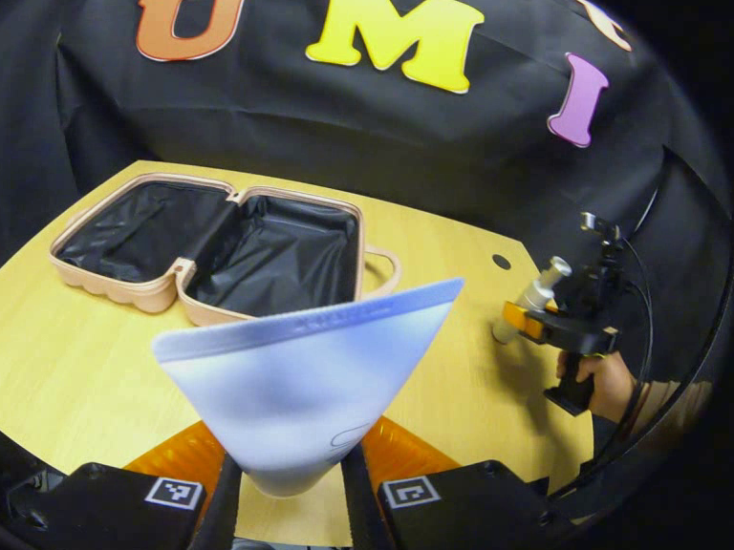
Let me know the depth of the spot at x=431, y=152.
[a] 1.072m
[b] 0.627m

[b] 0.627m

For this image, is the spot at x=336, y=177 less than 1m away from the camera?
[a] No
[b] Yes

[b] Yes

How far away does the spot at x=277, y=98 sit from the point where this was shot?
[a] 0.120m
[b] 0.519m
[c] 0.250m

[b] 0.519m

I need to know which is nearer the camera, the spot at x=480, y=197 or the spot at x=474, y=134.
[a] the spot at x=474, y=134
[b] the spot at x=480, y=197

[a] the spot at x=474, y=134

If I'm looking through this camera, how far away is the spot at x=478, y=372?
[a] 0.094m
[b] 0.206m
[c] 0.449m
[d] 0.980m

[c] 0.449m

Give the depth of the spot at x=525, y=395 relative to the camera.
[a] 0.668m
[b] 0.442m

[b] 0.442m

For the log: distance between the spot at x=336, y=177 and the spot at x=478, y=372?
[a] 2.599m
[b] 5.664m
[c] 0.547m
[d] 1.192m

[c] 0.547m

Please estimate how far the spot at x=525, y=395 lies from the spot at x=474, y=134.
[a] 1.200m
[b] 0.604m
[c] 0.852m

[b] 0.604m

